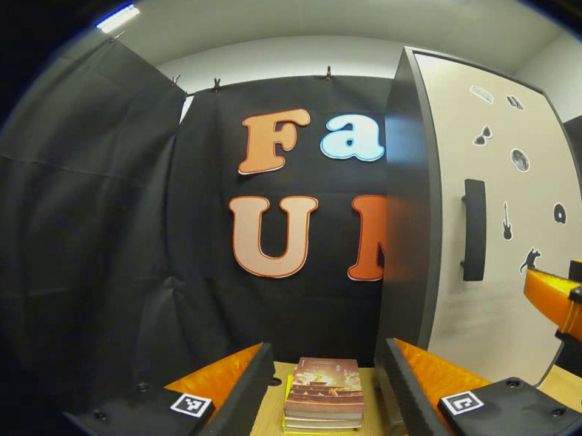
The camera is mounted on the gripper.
Kindly provide the distance between the cabinet @ (491,213) and the surface at (371,164). Answer in m. Leave out the unit.
0.556
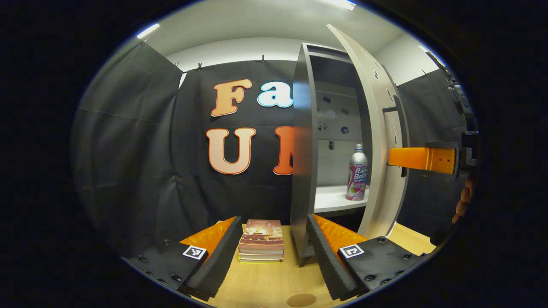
Kindly provide the distance between the bottle @ (357,174) and the books @ (261,240). Answer in m. Leave out the unit.
0.441
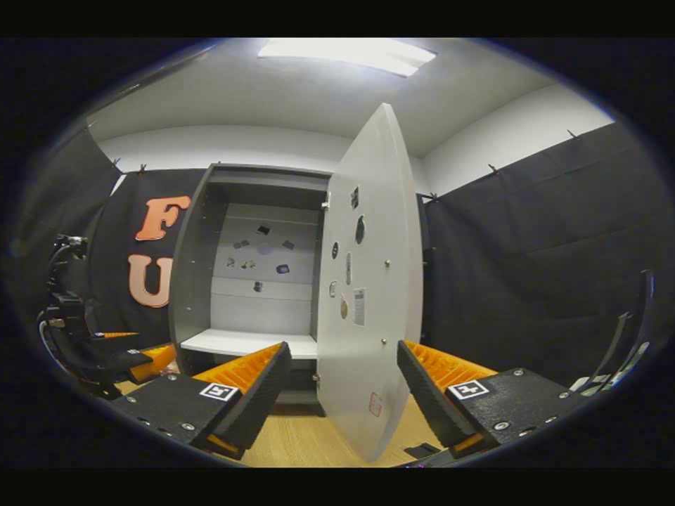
Kindly provide the distance between the surface at (224,243) and the cabinet door @ (369,295). Answer in m. Leave out the unit.
0.754
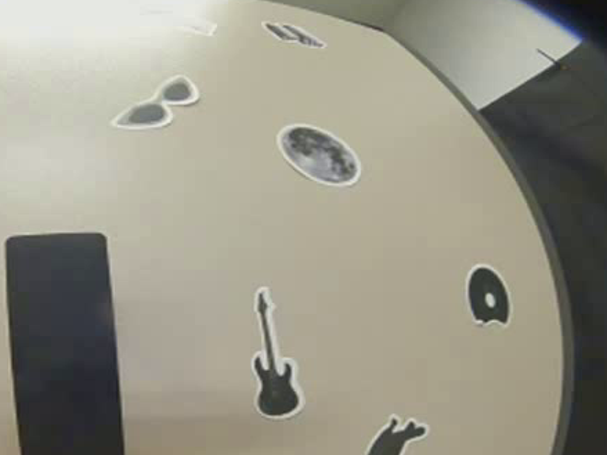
Kindly provide the distance between the surface at (133,79) and the surface at (173,419). Answer in m. Leave out the unit.
0.205
